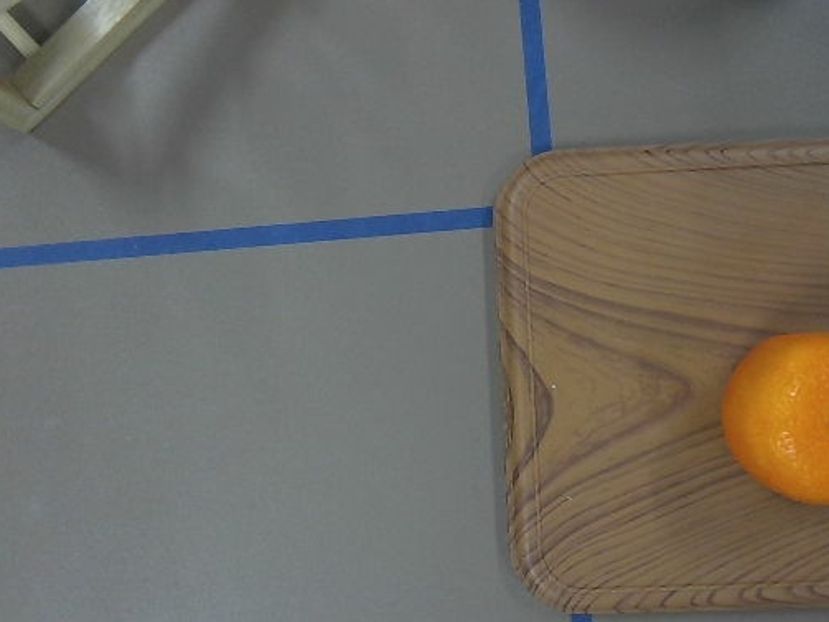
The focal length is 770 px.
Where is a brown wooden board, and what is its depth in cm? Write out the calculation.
Position in the image: (653, 261)
Endpoints: (736, 146), (752, 606)
Apparent size = √((752 − 736)² + (606 − 146)²) = 460 px
Physical size ≈ 21.2 cm
Depth = focal length × physical size ÷ apparent size = 770 × 21.2 ÷ 460 = 35.5 cm
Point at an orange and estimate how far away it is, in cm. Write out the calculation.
Position in the image: (818, 414)
Endpoints: (819, 334), (819, 504)
Apparent size = 504 − 334 = 170 px
Physical size ≈ 6.8 cm
Depth = focal length × physical size ÷ apparent size = 770 × 6.8 ÷ 170 = 30.8 cm
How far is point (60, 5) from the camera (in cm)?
38.6
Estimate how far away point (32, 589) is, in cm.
37.3
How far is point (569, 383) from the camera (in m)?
0.36
